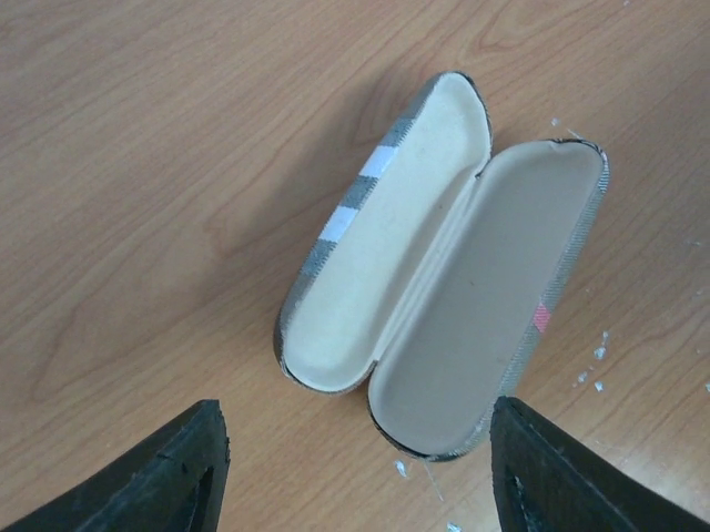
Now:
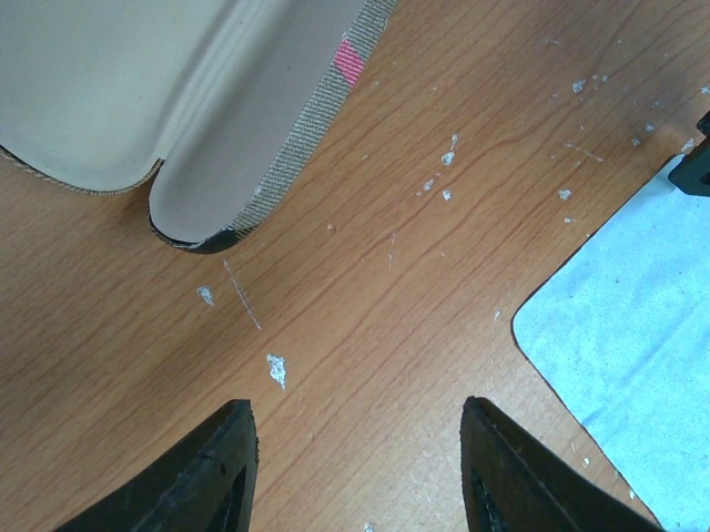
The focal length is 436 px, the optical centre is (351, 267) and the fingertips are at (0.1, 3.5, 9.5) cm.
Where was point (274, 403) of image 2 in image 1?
out of view
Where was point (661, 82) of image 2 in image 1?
out of view
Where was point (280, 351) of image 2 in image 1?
[457, 521]
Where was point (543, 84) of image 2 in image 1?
[686, 283]
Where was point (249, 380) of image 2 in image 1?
out of view
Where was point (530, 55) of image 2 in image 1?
[674, 257]
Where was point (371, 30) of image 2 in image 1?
[557, 290]
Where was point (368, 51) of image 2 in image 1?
[555, 305]
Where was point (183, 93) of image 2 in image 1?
[393, 308]
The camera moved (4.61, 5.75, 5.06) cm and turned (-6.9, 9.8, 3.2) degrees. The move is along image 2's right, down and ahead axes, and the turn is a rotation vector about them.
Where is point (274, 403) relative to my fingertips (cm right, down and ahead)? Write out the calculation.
Same point in image 1: out of view, so can't triangulate
Estimated depth ≈ 16.2 cm
Right of the camera = (x - centre x) · depth / focal length = (274 - 351) · 16.2 / 436 = -2.9 cm
Down from the camera = (y - centre y) · depth / focal length = (403 - 267) · 16.2 / 436 = 5.1 cm
From the fingertips = (right, down, depth) - fingertips = (-2.9, 5.1, 16.2) - (0.1, 3.5, 9.5) = (-3.0, 1.6, 6.7) cm
Would closing now pinch that exact spot? no
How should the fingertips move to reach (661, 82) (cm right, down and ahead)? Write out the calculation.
Same point in image 1: out of view, so can't triangulate
Estimated depth ≈ 22.2 cm
Right of the camera ≈ 16.1 cm
Down from the camera ≈ -9.6 cm
From the fingertips = (right, down, depth) - fingertips = (16.1, -9.6, 22.2) - (0.1, 3.5, 9.5) = (16.0, -13.1, 12.7) cm
Would closing now pinch that exact spot? no
